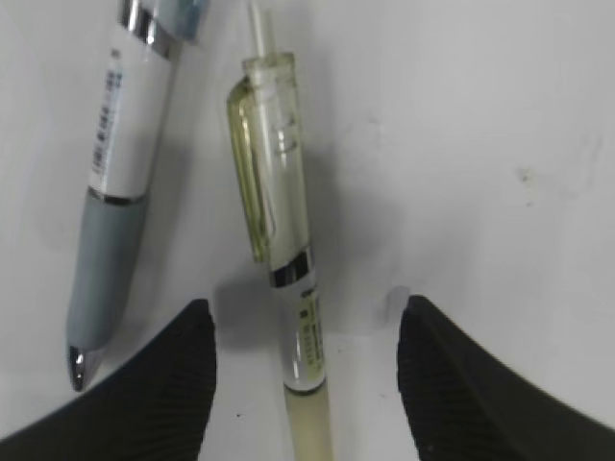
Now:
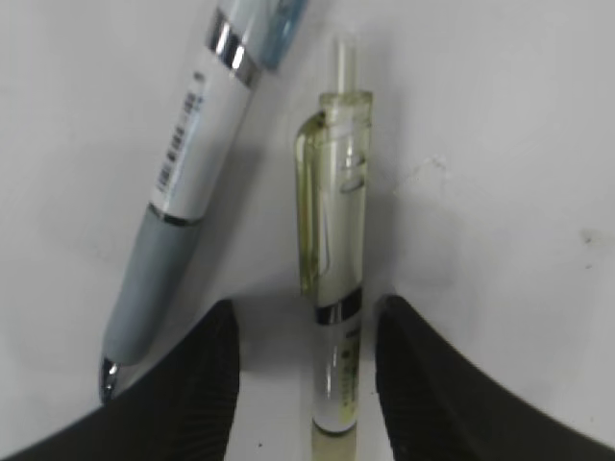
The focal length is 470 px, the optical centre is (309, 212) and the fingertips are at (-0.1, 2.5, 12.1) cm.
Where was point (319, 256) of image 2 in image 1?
[266, 221]
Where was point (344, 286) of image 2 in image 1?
[292, 246]
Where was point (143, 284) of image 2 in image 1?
[96, 268]
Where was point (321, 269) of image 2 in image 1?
[269, 232]
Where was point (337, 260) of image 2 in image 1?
[282, 222]
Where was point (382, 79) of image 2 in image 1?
[303, 41]
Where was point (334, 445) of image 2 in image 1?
[306, 403]
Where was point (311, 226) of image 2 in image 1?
[254, 194]
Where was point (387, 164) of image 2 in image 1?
[320, 126]
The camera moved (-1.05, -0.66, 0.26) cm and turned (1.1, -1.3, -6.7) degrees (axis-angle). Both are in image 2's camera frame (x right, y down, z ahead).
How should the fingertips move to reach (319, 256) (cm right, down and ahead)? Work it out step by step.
Same point in image 1: (266, 221)
Lens distortion: small
Corrected for the turn = (266, 221) rotated by (-1.1, 1.3, 6.7) degrees = (275, 226)
Disparity in x = 275 - 319 = -44 px
Pixels from centre = 275 - 309 = -34 px
Depth = (focal length · move right - pixels from centre · move ahead) / disparity = (470 · (-1.05) - (-34) · 0.26) / (-44) = (-493.5 - (-8.84)) / (-44) = -484.66 / (-44) = 11.0 cm
Right of the camera = (x - centre x) · depth / focal length = (319 - 309) · 11.0 / 470 = 0.2 cm
Down from the camera = (y - centre y) · depth / focal length = (256 - 212) · 11.0 / 470 = 1.0 cm
From the fingertips = (right, down, depth) - fingertips = (0.2, 1.0, 11.0) - (-0.1, 2.5, 12.1) = (0.3, -1.5, -1.1) cm
Between the fingers? no
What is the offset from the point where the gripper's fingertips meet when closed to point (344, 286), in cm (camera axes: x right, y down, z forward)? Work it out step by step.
Same point in image 1: (292, 246)
Lens distortion: small
Corrected for the turn = (292, 246) rotated by (-1.1, 1.3, 6.7) degrees = (298, 253)
Disparity in x = 298 - 344 = -46 px
Pixels from centre = 298 - 309 = -11 px
Depth = (focal length · move right - pixels from centre · move ahead) / disparity = (470 · (-1.05) - (-11) · 0.26) / (-46) = (-493.5 - (-2.86)) / (-46) = -490.64 / (-46) = 10.7 cm
Right of the camera = (x - centre x) · depth / focal length = (344 - 309) · 10.7 / 470 = 0.8 cm
Down from the camera = (y - centre y) · depth / focal length = (286 - 212) · 10.7 / 470 = 1.7 cm
From the fingertips = (right, down, depth) - fingertips = (0.8, 1.7, 10.7) - (-0.1, 2.5, 12.1) = (0.9, -0.8, -1.4) cm
Between the fingers? maybe
